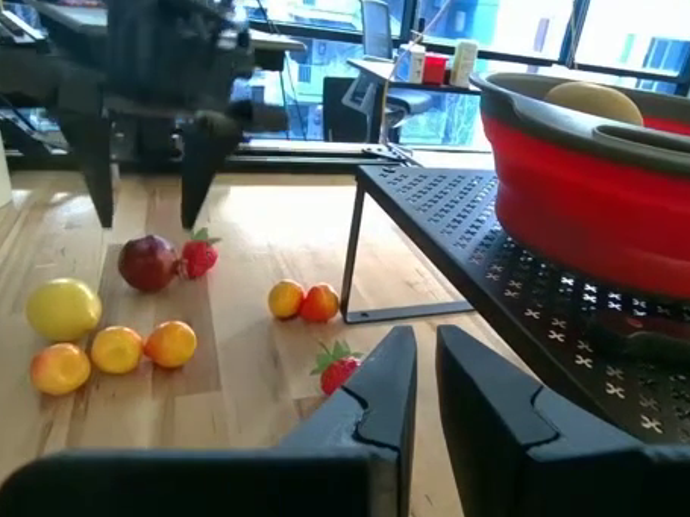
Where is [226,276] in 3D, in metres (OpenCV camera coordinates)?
(-0.109, 0.017, 0.471)

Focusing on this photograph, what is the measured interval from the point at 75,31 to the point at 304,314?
878 mm

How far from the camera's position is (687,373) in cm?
16.9

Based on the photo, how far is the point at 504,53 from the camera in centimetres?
343.9

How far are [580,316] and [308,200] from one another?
503 millimetres

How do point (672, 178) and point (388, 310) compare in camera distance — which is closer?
point (672, 178)

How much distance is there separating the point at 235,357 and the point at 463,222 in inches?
7.70

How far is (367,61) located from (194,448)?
293.8 centimetres

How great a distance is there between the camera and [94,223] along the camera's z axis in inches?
21.33

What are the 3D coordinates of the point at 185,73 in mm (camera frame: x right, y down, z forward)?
(-98, -115, 312)

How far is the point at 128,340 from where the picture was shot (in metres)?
0.34

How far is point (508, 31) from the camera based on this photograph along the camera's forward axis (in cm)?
341.3

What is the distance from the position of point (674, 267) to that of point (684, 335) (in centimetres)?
3.7

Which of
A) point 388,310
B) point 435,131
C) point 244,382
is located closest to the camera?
point 244,382

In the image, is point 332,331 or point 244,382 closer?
point 244,382

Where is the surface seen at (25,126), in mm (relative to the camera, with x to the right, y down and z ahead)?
(-406, -168, 657)

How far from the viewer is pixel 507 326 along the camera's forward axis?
0.20 metres

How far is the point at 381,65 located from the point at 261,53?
1870 mm

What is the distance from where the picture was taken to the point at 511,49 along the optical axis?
11.403ft

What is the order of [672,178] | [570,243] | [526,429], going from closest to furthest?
[526,429] → [672,178] → [570,243]

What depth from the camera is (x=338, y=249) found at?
54.5 centimetres

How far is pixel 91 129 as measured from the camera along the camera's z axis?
30.6 cm

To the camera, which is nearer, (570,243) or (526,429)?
(526,429)
